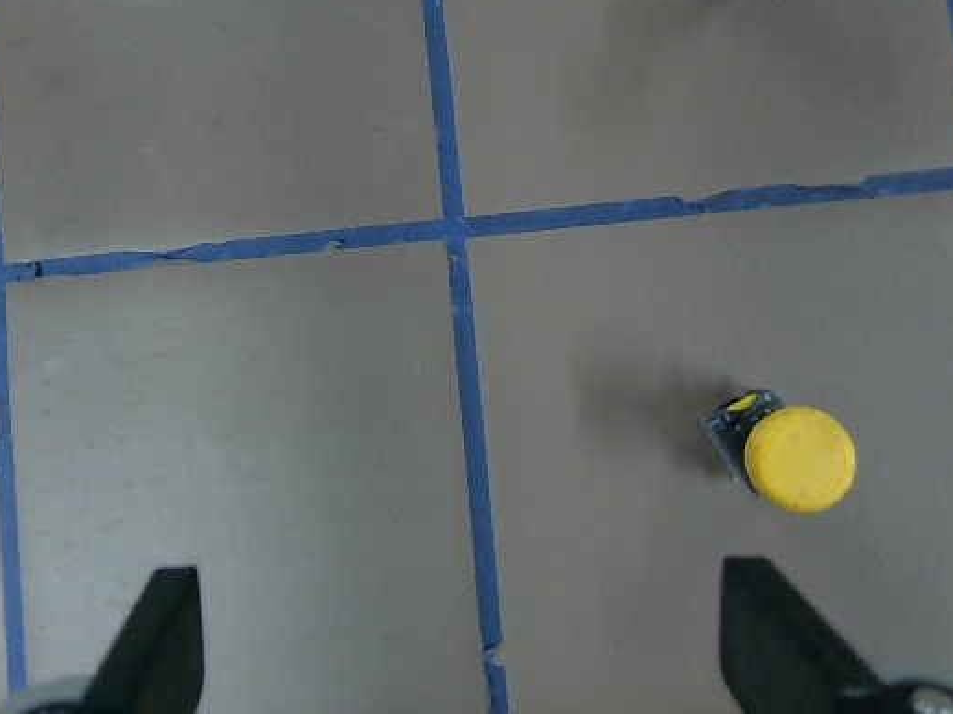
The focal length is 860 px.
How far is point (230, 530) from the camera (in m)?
0.42
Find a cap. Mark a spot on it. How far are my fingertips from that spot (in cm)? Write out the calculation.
Where the fingertips would meet: pixel (454, 580), depth ≈ 16.0 cm
Cap: pixel (799, 451), depth ≈ 31.1 cm
Forward = object depth - fingertip depth = 31.1 - 16.0 = 15.1 cm
Right of the fingertips ≈ 13.6 cm
Down from the fingertips ≈ 0.8 cm
Total distance = √(forward² + right² + down²) = √(15.1² + 13.6² + 0.8²) = 20.3 cm
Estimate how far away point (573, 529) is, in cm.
39.5
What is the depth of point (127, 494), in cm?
42.5
